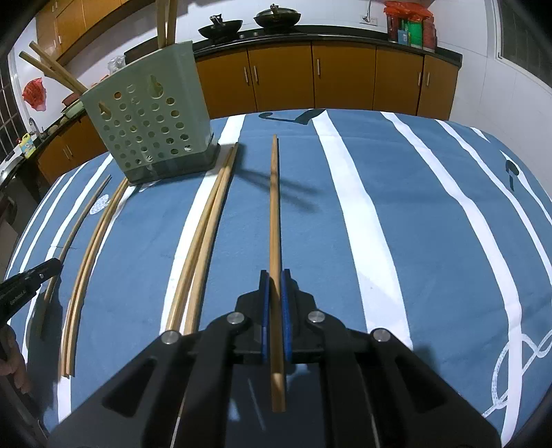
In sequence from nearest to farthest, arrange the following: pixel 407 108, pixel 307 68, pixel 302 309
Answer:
1. pixel 302 309
2. pixel 307 68
3. pixel 407 108

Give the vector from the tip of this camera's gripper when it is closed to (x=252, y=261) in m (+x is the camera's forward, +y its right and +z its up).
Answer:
(0.015, -0.016, 0.011)

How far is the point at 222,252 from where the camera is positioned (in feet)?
0.50

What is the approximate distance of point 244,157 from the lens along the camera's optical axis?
0.23 meters

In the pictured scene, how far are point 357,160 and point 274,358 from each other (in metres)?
0.20

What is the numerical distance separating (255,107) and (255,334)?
1.42 metres

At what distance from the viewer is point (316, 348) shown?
0.201 ft

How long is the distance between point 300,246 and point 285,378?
8.9cm

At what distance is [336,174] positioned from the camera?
196 millimetres

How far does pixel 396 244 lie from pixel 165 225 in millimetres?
195

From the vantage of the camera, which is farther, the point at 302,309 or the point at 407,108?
the point at 407,108

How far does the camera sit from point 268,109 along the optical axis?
124.7 centimetres

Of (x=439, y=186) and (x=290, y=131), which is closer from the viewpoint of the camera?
(x=439, y=186)

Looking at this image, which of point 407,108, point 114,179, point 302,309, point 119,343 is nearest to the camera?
point 302,309

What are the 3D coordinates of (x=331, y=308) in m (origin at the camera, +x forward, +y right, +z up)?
(0.117, 0.034, -0.050)

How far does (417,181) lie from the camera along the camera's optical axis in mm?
181

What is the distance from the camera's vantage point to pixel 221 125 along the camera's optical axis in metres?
0.30

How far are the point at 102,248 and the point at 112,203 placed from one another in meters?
0.07

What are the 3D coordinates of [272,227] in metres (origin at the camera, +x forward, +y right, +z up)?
(0.158, -0.002, -0.002)

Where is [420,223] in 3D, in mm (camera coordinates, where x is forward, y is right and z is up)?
(148, 122, 1)

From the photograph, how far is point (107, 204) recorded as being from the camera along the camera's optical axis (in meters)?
0.22

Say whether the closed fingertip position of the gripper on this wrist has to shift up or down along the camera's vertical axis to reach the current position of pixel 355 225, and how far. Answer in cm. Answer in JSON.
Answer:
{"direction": "up", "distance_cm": 3.6}

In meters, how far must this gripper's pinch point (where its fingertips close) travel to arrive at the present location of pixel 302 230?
0.05

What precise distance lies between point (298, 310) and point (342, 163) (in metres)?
0.17

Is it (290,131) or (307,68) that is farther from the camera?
(307,68)

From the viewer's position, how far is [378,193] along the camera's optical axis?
0.17m

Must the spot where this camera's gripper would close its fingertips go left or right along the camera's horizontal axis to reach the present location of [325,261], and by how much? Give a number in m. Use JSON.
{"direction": "right", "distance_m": 0.033}
